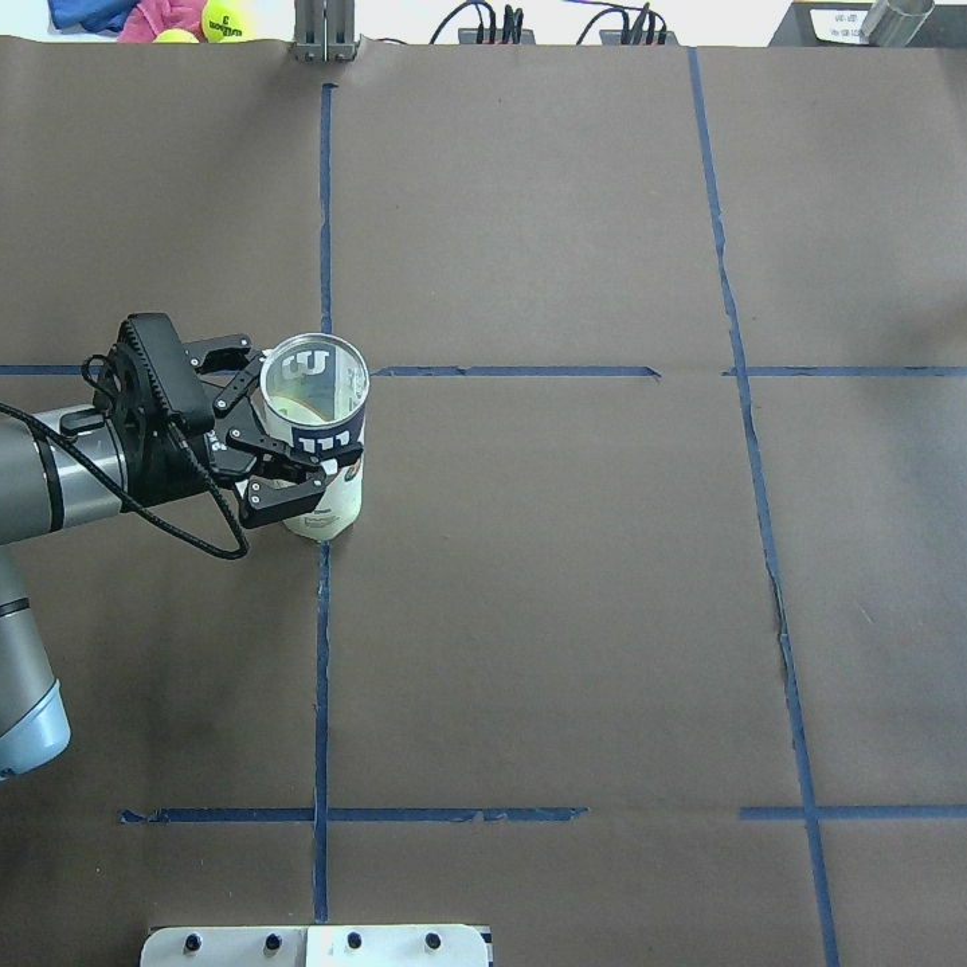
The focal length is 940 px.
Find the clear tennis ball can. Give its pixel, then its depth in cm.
(314, 387), 73.6 cm
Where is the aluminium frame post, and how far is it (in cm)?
(324, 30), 99.0 cm
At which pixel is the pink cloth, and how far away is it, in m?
(148, 19), 1.159 m
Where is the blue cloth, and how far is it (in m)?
(105, 15), 1.168 m
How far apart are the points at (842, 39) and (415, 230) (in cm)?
57.3
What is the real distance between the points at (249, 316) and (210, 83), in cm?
29.5
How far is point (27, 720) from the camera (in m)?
0.625
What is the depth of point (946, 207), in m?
0.975
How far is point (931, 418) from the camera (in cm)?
89.0
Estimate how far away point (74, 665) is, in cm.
79.8
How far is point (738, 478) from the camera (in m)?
0.859
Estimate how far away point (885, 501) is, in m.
0.854
